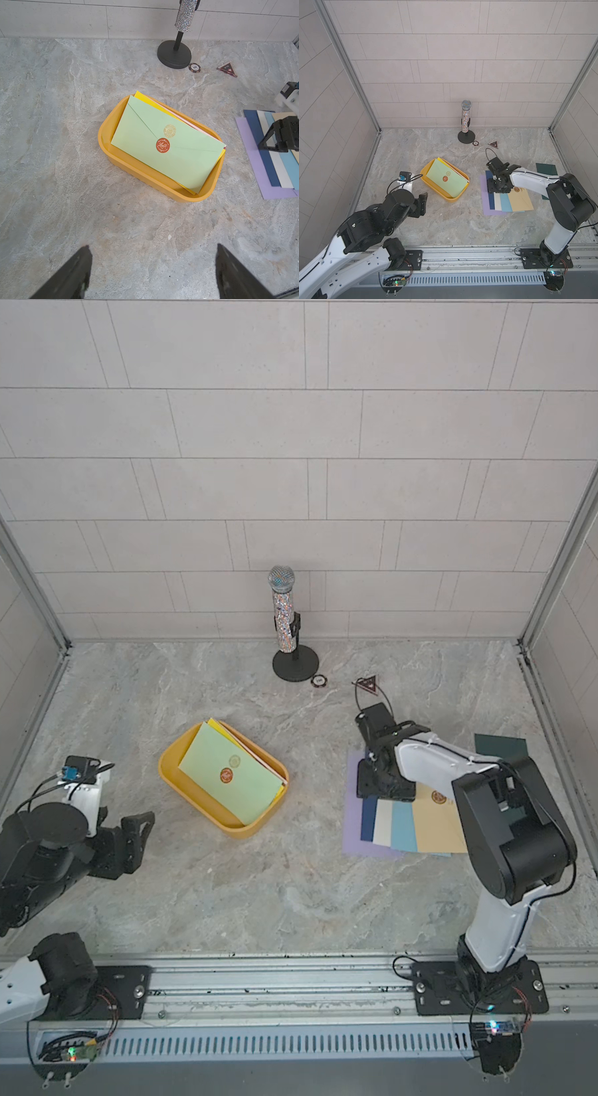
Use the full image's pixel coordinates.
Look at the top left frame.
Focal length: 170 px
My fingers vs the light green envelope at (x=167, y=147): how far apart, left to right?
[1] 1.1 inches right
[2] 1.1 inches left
1
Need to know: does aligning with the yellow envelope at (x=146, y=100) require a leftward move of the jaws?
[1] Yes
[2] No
1
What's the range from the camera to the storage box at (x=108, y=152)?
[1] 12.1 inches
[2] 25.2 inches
1
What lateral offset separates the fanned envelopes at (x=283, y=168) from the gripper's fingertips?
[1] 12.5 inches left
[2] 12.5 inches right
2
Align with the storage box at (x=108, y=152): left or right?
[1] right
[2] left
2
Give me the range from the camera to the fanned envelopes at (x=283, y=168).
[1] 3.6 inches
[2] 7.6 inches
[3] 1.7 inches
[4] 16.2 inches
4
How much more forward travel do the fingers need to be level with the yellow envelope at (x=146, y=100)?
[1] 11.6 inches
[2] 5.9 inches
1
